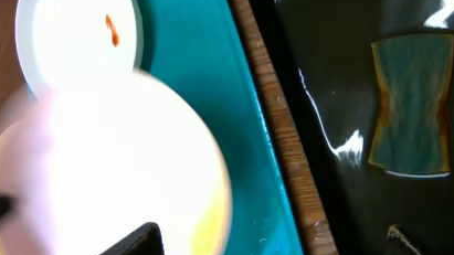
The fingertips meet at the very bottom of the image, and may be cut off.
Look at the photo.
Side offset from my fingertips to the green sponge near x=414, y=104? [millimetres]
94 to the right

find the forward offset of the green sponge near x=414, y=104 from the fingertips along the tool axis
[millimetres]
148

